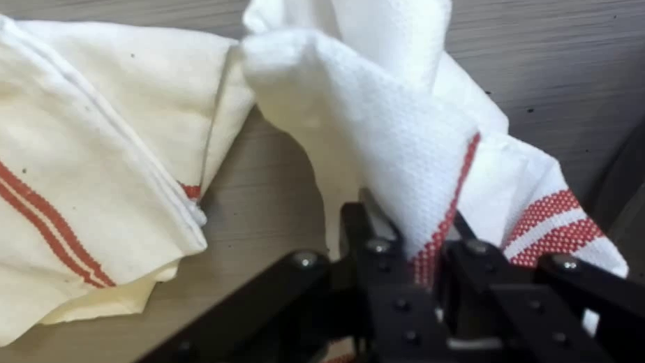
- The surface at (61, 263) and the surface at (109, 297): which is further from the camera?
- The surface at (109, 297).
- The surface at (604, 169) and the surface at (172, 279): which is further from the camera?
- The surface at (172, 279).
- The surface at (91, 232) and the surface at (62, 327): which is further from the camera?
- The surface at (62, 327).
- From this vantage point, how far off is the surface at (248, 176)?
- About 10.5 inches.
